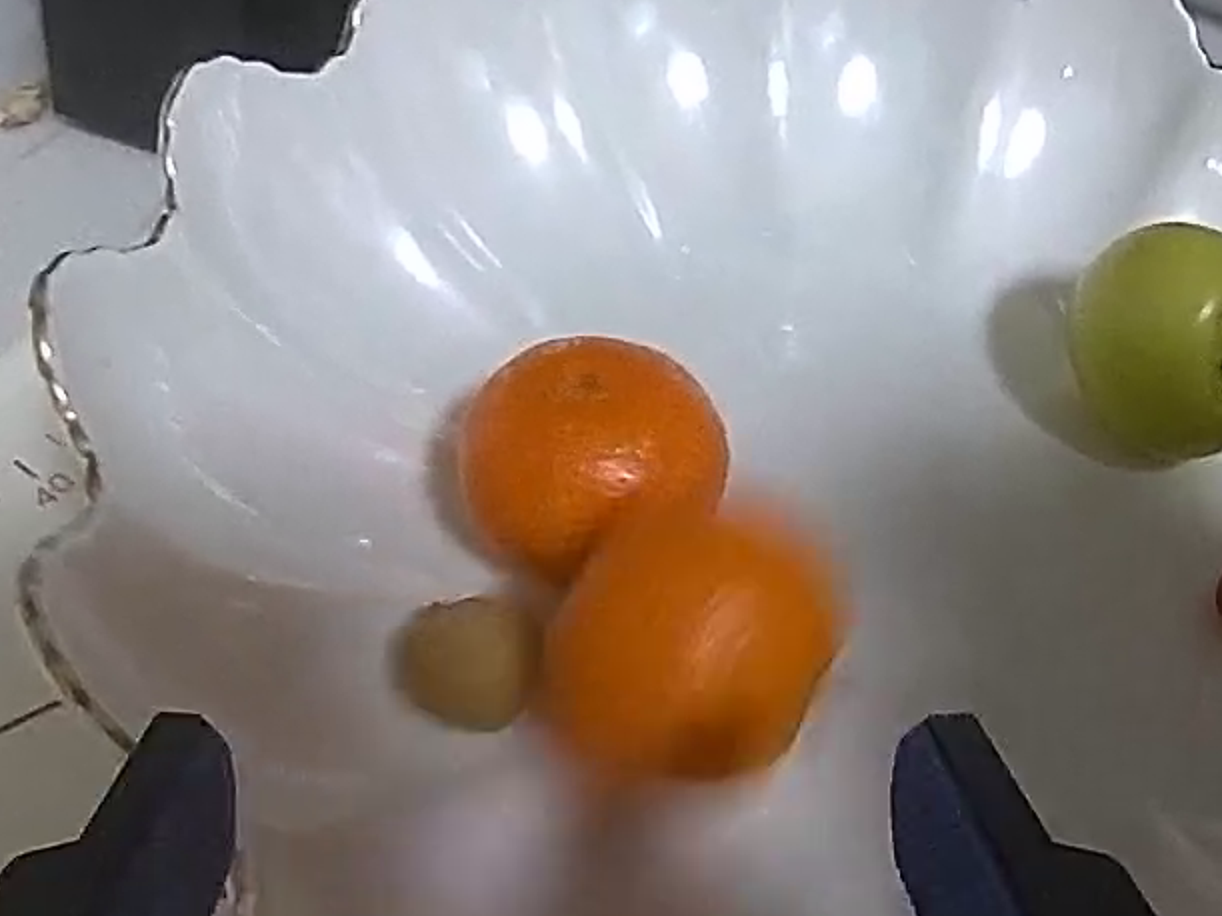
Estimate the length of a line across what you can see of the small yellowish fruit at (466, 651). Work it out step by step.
Physical span ≈ 2.3 cm
Opposite edges: (466, 599), (466, 731)
Span in pixels = 731 - 599 = 132 px
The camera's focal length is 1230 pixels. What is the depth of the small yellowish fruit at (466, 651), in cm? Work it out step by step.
Depth = focal length * physical span / span in pixels = 1230 * 2.3 / 132 = 21.4 cm
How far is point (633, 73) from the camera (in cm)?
27.9
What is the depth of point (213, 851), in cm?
10.3
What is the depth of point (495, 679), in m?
0.199
